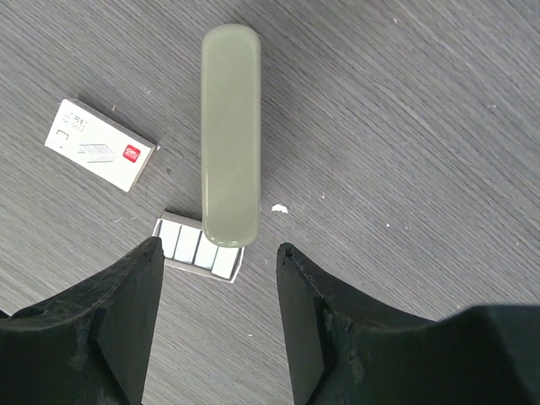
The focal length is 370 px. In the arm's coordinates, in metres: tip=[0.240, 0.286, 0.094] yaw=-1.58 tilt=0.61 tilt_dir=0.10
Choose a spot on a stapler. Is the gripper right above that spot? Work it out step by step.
Stapler: pixel (230, 135)
Where the gripper would land: (224, 221)
Gap right in the picture ~ 0.003 m
Gap up in the picture ~ 0.040 m
Picture right, in the arm's axes = (cos(yaw), sin(yaw)) = (cos(-1.58), sin(-1.58)) = (-0.009, -1.000)
Picture up, in the arm's axes = (-sin(yaw), cos(yaw)) = (1.000, -0.009)
Move = gap right * picture right + gap up * picture up = 0.003 * (-0.009, -1.000) + 0.040 * (1.000, -0.009) = (0.040, -0.003) m
Target = tip + move = (0.240, 0.286) + (0.040, -0.003) = (0.280, 0.283) m
Length of the move = sqrt(0.040**2 + (-0.003)**2) = 0.040 m
Lined up (within 0.02 m)? 0.040 >= 0.02, so no
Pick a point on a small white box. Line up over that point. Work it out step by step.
Small white box: pixel (100, 156)
Where the gripper would land: (224, 221)
Gap right in the picture ~ -0.073 m
Gap up in the picture ~ 0.025 m
Picture right, in the arm's axes = (cos(yaw), sin(yaw)) = (cos(-1.58), sin(-1.58)) = (-0.009, -1.000)
Picture up, in the arm's axes = (-sin(yaw), cos(yaw)) = (1.000, -0.009)
Move = gap right * picture right + gap up * picture up = -0.073 * (-0.009, -1.000) + 0.025 * (1.000, -0.009) = (0.026, 0.073) m
Target = tip + move = (0.240, 0.286) + (0.026, 0.073) = (0.266, 0.359) m
Length of the move = sqrt(0.026**2 + 0.073**2) = 0.077 m
Already lined up (within 0.02 m)? 0.077 >= 0.02, so no
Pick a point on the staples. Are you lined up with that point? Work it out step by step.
Staples: pixel (197, 249)
Where the gripper would land: (224, 221)
Gap right in the picture ~ -0.021 m
Gap up in the picture ~ -0.034 m
Picture right, in the arm's axes = (cos(yaw), sin(yaw)) = (cos(-1.58), sin(-1.58)) = (-0.009, -1.000)
Picture up, in the arm's axes = (-sin(yaw), cos(yaw)) = (1.000, -0.009)
Move = gap right * picture right + gap up * picture up = -0.021 * (-0.009, -1.000) + (-0.034) * (1.000, -0.009) = (-0.034, 0.021) m
Target = tip + move = (0.240, 0.286) + (-0.034, 0.021) = (0.206, 0.307) m
Length of the move = sqrt((-0.034)**2 + 0.021**2) = 0.040 m
Lined up (within 0.02 m)? 0.040 >= 0.02, so no
